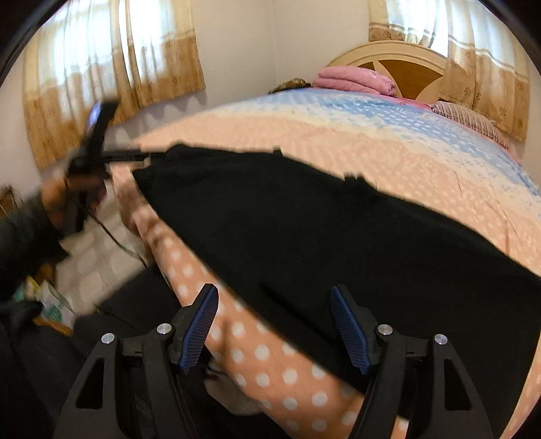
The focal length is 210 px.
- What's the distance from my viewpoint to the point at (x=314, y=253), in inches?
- 5.7in
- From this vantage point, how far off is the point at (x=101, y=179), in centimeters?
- 23.2cm
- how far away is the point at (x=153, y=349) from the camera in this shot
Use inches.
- 2.3in
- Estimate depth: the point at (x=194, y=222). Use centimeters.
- 19.4cm
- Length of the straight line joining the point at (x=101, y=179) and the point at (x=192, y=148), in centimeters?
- 17.1cm
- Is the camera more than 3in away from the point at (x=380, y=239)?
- yes
